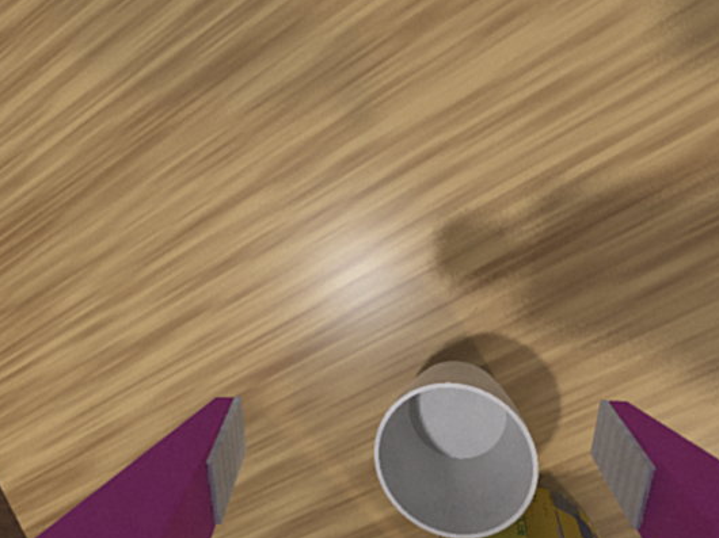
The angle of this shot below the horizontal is 74 degrees.
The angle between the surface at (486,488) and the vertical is 10 degrees.
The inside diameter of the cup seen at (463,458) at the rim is 2.2 inches.
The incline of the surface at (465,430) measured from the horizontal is 0 degrees.
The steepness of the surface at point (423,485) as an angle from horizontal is 81 degrees.
